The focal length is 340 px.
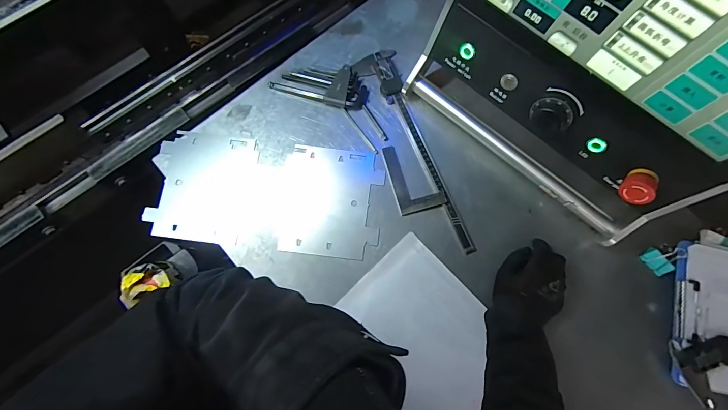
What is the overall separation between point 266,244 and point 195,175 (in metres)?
0.184

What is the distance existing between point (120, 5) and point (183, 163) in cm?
41.7

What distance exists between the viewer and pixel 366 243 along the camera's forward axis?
0.587 meters

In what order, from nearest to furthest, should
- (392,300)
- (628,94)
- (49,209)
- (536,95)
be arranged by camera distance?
(628,94) → (536,95) → (392,300) → (49,209)

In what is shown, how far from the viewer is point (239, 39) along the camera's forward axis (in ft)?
2.128

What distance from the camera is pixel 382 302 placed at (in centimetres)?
56.9

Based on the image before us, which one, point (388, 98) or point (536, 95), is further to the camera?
point (388, 98)

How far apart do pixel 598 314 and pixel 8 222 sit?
103.4 cm

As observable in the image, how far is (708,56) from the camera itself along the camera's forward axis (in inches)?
13.66

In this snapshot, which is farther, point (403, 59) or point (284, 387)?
point (403, 59)

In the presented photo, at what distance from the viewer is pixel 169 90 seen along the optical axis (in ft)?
2.112

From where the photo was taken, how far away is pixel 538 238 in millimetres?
592

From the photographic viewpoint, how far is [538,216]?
1.981 feet

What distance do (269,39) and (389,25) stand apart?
0.784ft

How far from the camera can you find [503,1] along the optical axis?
431 millimetres

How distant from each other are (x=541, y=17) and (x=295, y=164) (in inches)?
16.55

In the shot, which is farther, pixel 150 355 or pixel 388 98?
pixel 388 98

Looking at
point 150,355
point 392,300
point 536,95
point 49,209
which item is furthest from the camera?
point 49,209

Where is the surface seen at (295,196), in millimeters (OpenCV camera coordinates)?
(-120, -16, 602)

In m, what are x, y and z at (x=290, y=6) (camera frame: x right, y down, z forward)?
(-0.144, -0.388, 0.676)

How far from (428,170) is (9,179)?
0.721 m

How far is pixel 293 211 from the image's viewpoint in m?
0.596

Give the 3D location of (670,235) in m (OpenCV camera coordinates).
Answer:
(0.540, 0.054, 0.606)
